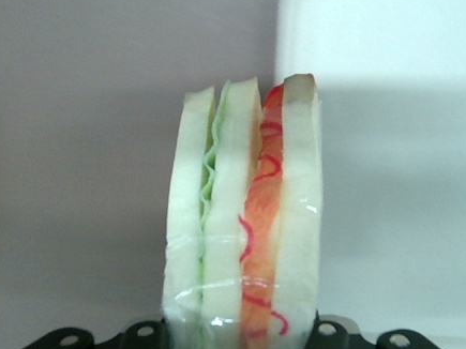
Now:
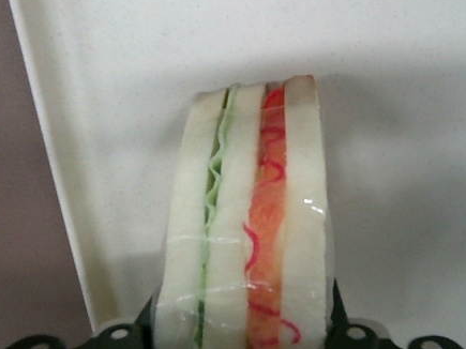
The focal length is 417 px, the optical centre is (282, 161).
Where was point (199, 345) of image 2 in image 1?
moved
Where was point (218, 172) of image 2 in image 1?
moved
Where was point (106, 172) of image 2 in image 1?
hidden
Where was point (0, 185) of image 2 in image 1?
hidden
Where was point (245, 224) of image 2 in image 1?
moved
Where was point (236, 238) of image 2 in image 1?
moved
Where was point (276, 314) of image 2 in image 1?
moved
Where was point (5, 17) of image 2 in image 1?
[266, 18]
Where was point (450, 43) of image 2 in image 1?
out of view
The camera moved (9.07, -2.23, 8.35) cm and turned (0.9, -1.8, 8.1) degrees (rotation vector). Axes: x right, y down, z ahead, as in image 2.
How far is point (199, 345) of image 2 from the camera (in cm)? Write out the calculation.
Match in image 1: it moved, so can't triangulate
Estimated depth ≈ 10.7 cm
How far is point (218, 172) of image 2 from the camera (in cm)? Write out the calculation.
Match in image 1: it moved, so can't triangulate
Estimated depth ≈ 12.9 cm
